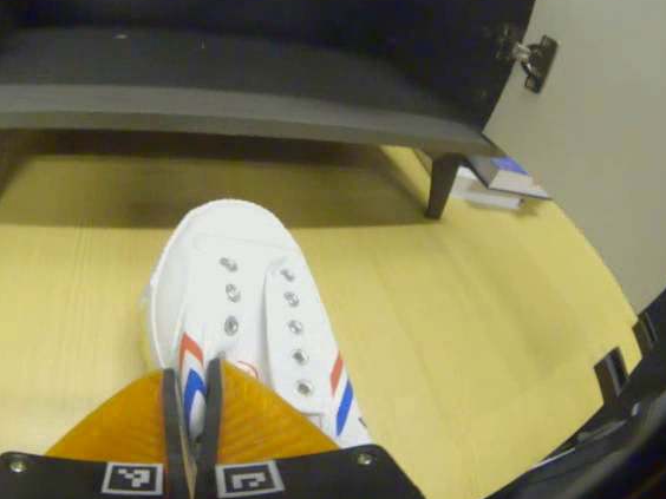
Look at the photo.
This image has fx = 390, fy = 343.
Tell me if the shoe @ x=247, y=299 is nearer to the camera than 81 millimetres. Yes or no? -> No
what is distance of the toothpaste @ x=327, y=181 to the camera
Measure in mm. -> Not in frame
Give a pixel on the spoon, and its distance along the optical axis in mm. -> Not in this picture
Distance of the spot at x=347, y=223 from the lens? Measure in mm. -> 327 millimetres
Could you estimate how far the spot at x=326, y=459 is from the camera? Measure in mm. -> 81 millimetres
